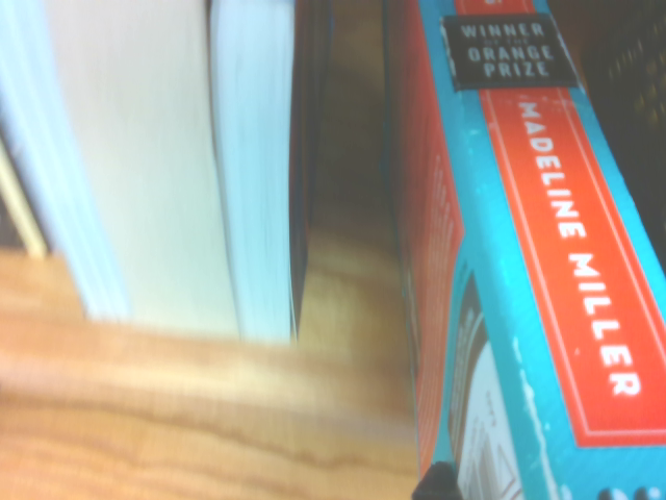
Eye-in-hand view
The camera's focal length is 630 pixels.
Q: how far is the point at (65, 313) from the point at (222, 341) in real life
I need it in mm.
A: 58 mm
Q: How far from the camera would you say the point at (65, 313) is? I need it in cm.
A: 23.3 cm
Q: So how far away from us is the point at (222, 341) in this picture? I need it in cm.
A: 23.6 cm
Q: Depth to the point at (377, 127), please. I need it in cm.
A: 32.3 cm
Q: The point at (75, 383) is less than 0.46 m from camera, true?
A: Yes
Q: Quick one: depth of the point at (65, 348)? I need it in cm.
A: 22.6 cm
